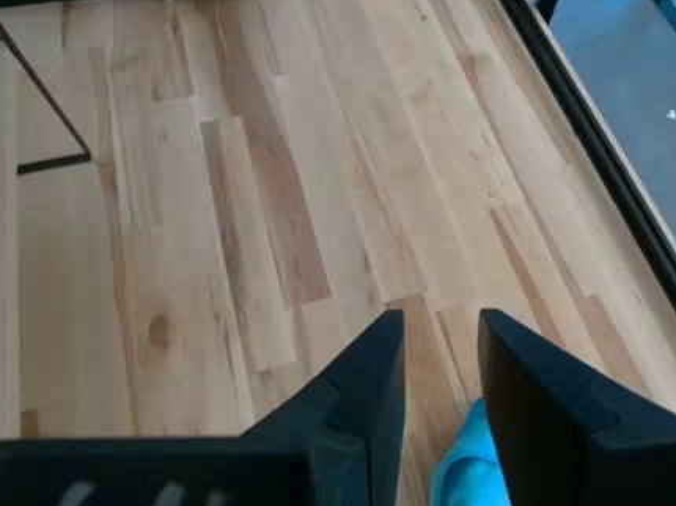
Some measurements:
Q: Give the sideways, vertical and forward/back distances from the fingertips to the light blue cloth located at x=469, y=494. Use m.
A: 0.040 m right / 0.246 m down / 0.188 m forward
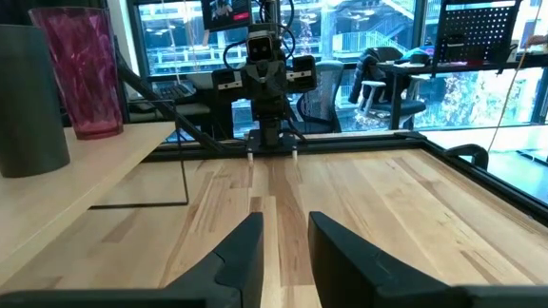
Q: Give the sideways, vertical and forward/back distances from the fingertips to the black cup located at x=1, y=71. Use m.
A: 0.222 m left / 0.045 m up / 0.166 m forward
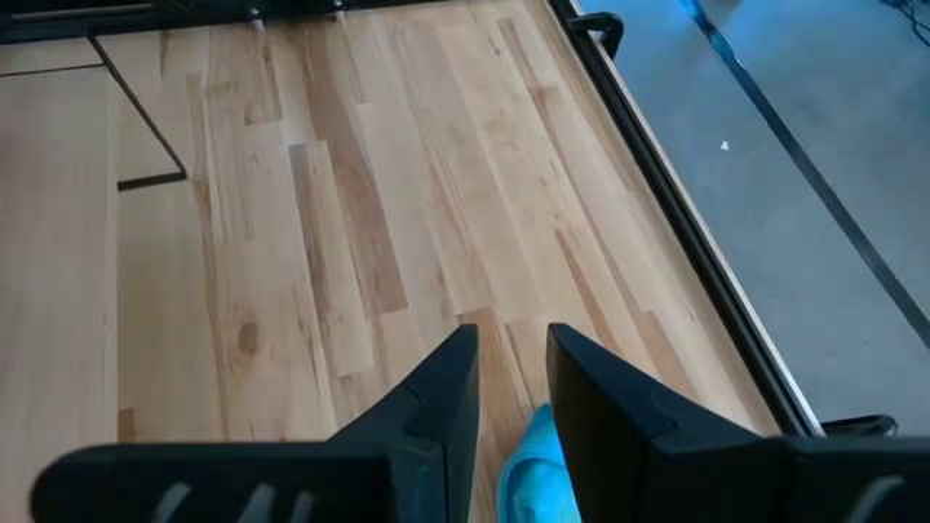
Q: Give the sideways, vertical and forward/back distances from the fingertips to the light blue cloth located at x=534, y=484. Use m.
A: 0.037 m right / 0.242 m down / 0.195 m forward
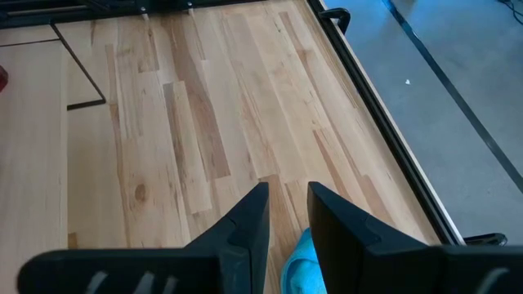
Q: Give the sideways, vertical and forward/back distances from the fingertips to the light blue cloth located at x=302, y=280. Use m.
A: 0.040 m right / 0.247 m down / 0.185 m forward
